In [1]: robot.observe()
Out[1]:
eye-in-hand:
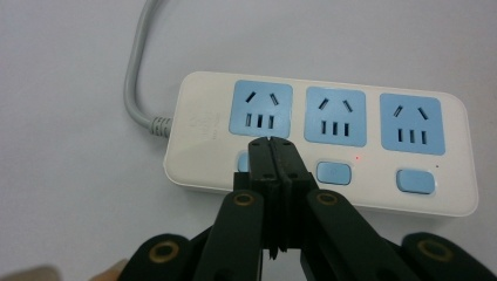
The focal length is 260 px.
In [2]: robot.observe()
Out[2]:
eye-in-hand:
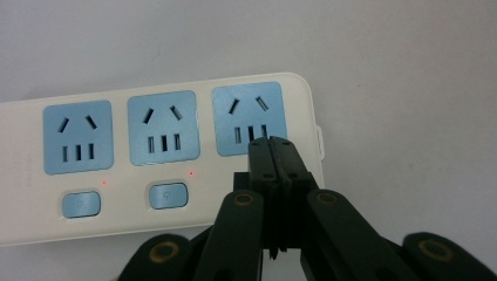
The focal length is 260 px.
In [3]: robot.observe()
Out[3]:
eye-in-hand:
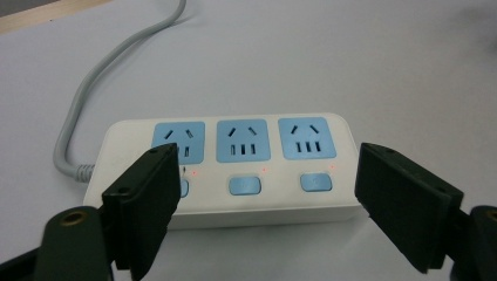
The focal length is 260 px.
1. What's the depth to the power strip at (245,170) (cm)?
15.5
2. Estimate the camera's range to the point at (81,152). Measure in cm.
19.6
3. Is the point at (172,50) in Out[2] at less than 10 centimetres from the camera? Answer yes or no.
no
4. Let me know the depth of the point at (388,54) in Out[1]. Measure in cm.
19.0
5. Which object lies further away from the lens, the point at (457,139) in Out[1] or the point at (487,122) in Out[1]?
point at (487,122) in Out[1]
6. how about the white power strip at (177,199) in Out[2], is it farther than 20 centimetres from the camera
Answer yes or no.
no
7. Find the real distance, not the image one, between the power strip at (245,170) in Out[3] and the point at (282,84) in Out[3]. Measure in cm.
12.0
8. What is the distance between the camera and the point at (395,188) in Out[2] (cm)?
15.1
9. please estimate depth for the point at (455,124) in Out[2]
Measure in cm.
15.6
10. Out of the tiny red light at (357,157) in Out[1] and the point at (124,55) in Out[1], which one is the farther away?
point at (124,55) in Out[1]
